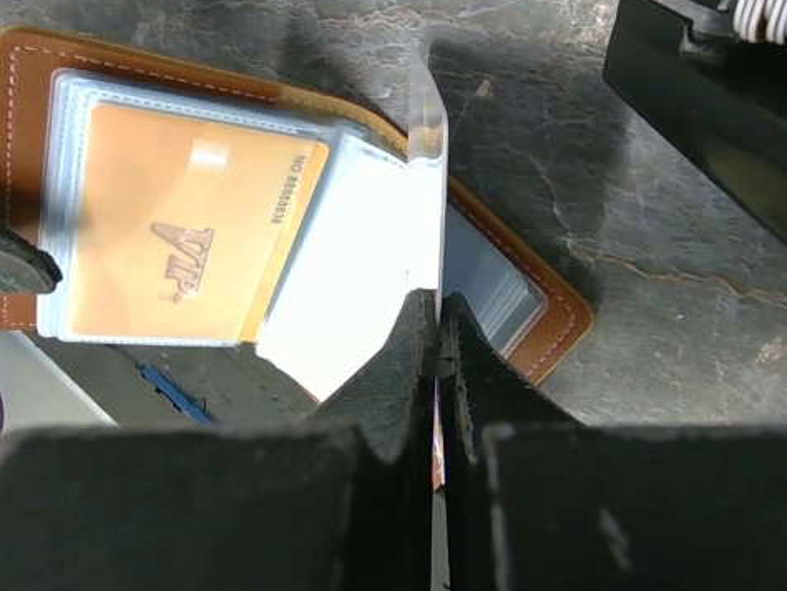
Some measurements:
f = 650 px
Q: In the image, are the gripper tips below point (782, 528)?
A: No.
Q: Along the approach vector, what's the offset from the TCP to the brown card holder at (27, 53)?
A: Approximately 33 millimeters.
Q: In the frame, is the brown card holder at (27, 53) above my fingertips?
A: Yes.
